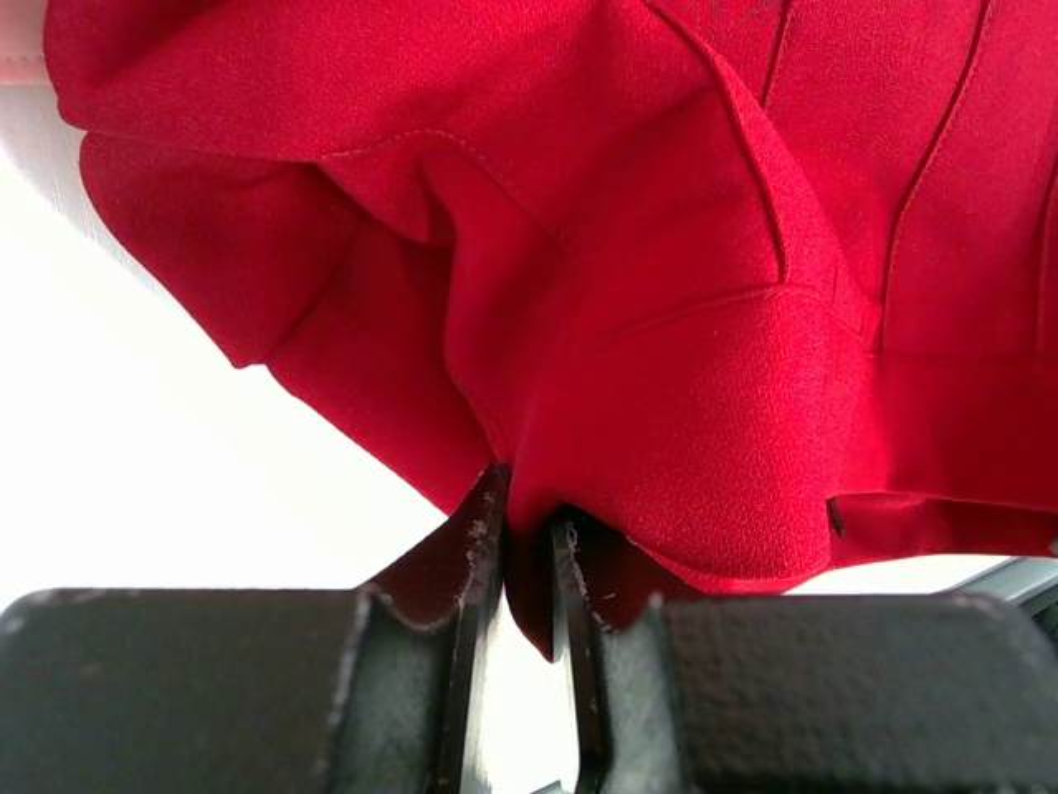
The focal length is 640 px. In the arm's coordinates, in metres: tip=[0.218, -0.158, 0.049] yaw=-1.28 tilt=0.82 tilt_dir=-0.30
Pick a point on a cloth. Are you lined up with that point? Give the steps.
Cloth: at (662, 248)
Spot straight below the gripper: (524, 473)
Gap right in the image: about 0.012 m
Gap up in the image: about 0.050 m
Image right, in the arm's axes = (cos(yaw), sin(yaw)) = (cos(-1.28), sin(-1.28)) = (0.287, -0.958)
Image up, in the arm's axes = (-sin(yaw), cos(yaw)) = (0.958, 0.287)
Move = gap right * image right + gap up * image up = 0.012 * (0.287, -0.958) + 0.050 * (0.958, 0.287) = (0.051, 0.003) m
New position = tip + move = (0.218, -0.158) + (0.051, 0.003) = (0.269, -0.155) m
Distance to move = sqrt(0.051^2 + 0.003^2) = 0.051 m
Lined up (within 0.02 m)? 0.051 >= 0.02, so no
